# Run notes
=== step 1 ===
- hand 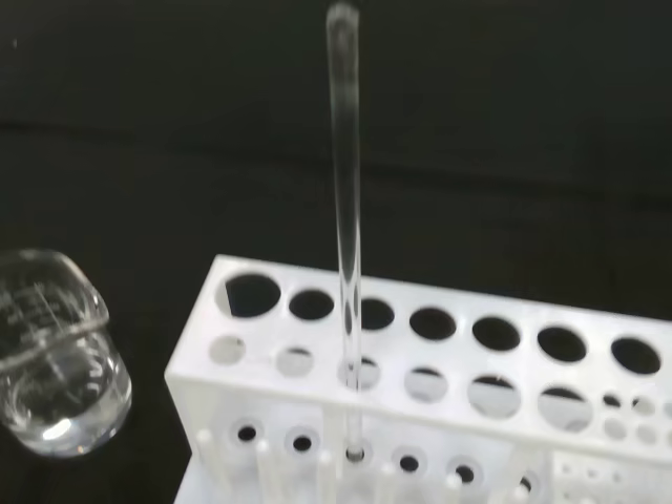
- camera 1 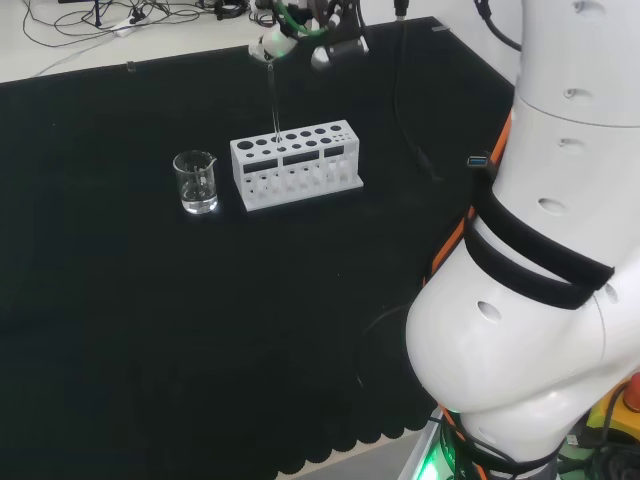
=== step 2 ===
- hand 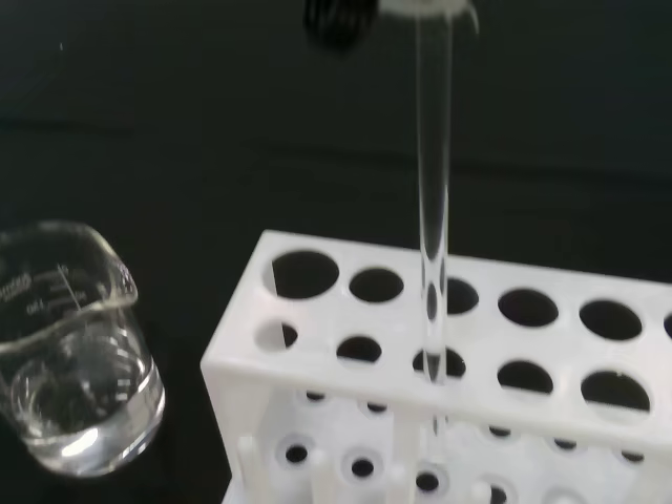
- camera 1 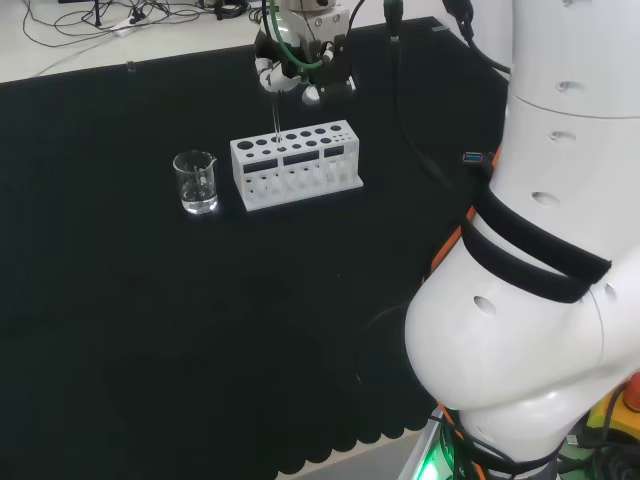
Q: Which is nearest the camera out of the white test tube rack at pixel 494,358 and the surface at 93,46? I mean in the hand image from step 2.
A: Of the two, the white test tube rack at pixel 494,358 and the surface at 93,46, the one nearest the camera is the white test tube rack at pixel 494,358.
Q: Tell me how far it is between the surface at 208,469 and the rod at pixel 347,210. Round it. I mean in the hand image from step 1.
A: The distance separating the surface at 208,469 and the rod at pixel 347,210 is roughly 15cm.
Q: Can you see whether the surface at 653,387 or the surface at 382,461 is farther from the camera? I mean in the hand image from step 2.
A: Of the surface at 653,387 and the surface at 382,461, the camera is farther from the surface at 382,461.
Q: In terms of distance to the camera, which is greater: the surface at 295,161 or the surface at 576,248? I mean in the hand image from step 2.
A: Measured from the camera, the farther of the surface at 295,161 and the surface at 576,248 is the surface at 295,161.
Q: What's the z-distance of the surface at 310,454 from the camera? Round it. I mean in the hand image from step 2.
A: The distance from the camera to the surface at 310,454 is 29cm.
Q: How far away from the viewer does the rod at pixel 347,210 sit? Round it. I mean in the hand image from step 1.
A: The range from the camera to the rod at pixel 347,210 is 21cm.
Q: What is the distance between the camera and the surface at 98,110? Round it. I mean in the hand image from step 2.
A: The distance from the camera to the surface at 98,110 comes out to 52cm.
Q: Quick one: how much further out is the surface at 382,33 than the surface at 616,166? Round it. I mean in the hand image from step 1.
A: The additional distance from the camera to the surface at 382,33, beyond the surface at 616,166, is 13cm.
